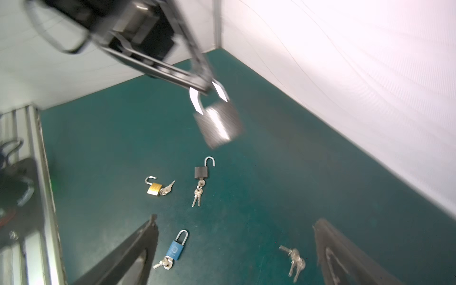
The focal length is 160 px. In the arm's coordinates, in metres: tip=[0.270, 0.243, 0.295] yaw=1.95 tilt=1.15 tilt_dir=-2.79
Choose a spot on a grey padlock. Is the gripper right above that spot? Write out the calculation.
Grey padlock: at (220, 126)
Where the gripper would land: (224, 262)
Offset right in the image ≈ -0.012 m
Offset up in the image ≈ 0.063 m
Image right, in the arm's axes = (cos(yaw), sin(yaw)) = (cos(1.95), sin(1.95)) = (-0.370, 0.929)
Image up, in the arm's axes = (-sin(yaw), cos(yaw)) = (-0.929, -0.370)
Move = offset right × image right + offset up × image up = -0.012 × (-0.370, 0.929) + 0.063 × (-0.929, -0.370) = (-0.054, -0.034) m
New position = tip + move = (0.270, 0.243) + (-0.054, -0.034) = (0.216, 0.209) m
Distance to move = √((-0.054)² + (-0.034)²) = 0.064 m
Lined up (within 0.02 m)? 0.064 ≥ 0.02, so no
